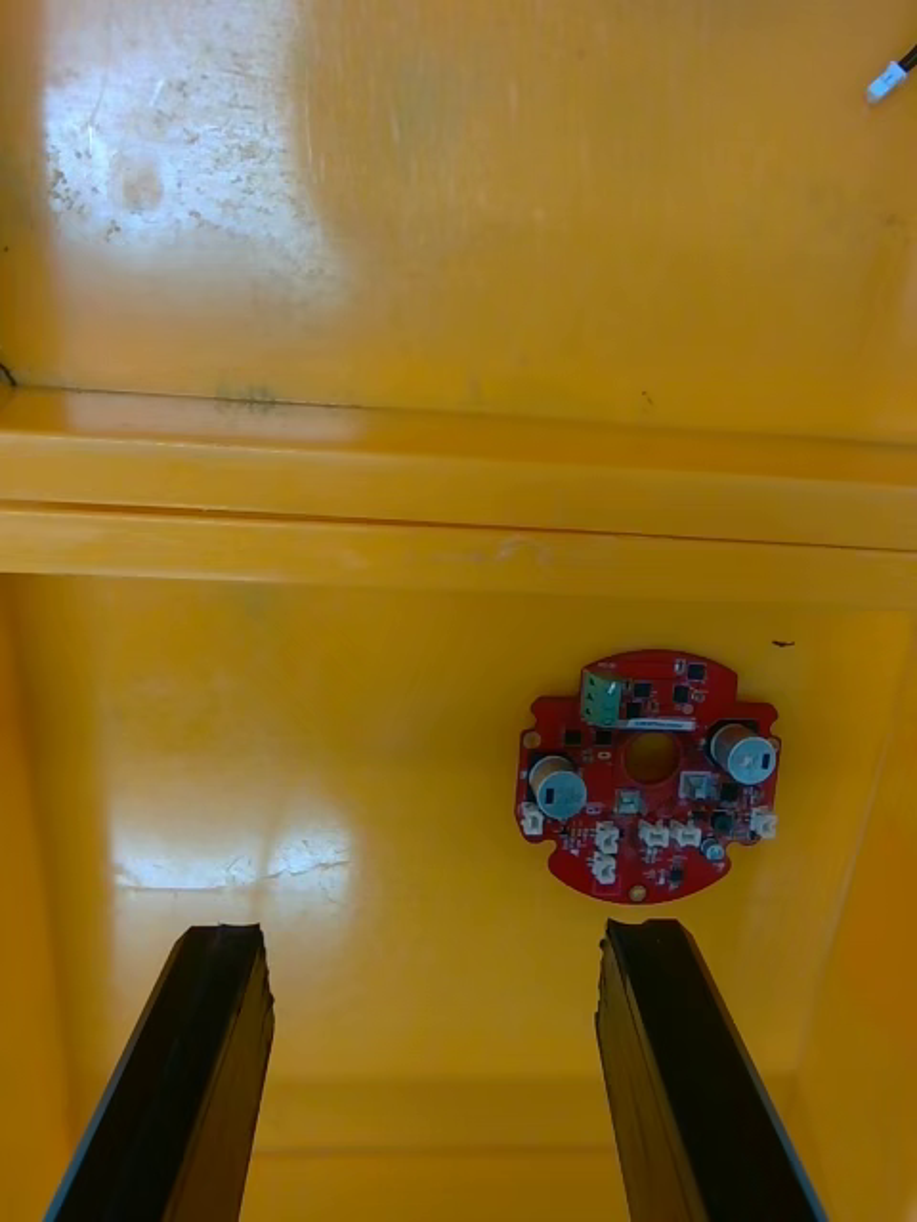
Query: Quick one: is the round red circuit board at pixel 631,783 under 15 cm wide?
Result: yes
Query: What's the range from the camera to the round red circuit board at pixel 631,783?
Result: 25.5 cm
